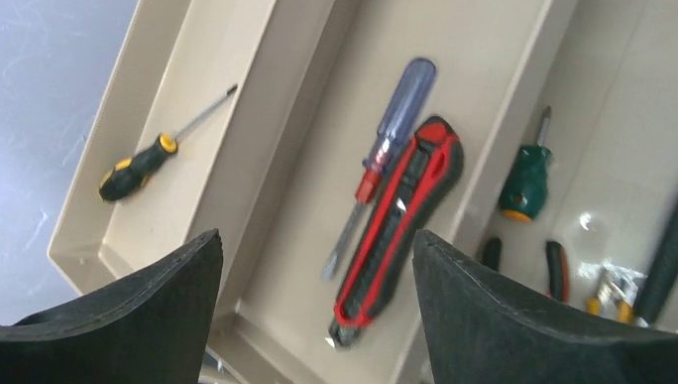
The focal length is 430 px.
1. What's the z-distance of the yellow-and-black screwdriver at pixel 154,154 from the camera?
Approximately 32.9cm.
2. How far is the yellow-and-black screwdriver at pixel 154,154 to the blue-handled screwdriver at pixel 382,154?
Approximately 17.8cm.
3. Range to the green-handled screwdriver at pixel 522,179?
Approximately 34.2cm.
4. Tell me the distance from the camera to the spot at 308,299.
Approximately 31.2cm.
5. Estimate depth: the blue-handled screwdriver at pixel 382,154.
Approximately 28.6cm.
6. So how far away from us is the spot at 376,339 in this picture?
Approximately 27.8cm.
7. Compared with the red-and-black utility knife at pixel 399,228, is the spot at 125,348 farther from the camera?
No.
